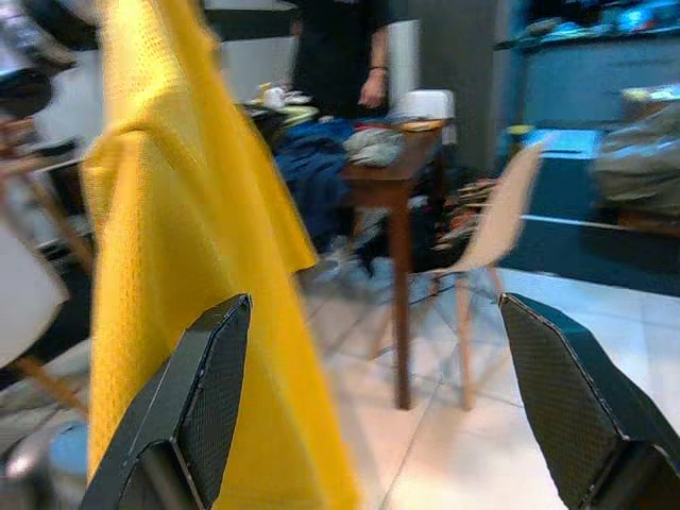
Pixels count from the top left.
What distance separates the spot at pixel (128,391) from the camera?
The depth is 0.089 metres.
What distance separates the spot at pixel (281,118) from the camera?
The depth is 1.075 metres.
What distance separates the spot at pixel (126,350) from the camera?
The depth is 0.091 metres.
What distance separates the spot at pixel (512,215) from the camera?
The depth is 1.011 metres.
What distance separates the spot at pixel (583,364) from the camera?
The depth is 0.077 metres.
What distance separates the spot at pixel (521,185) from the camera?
The depth is 0.977 metres.
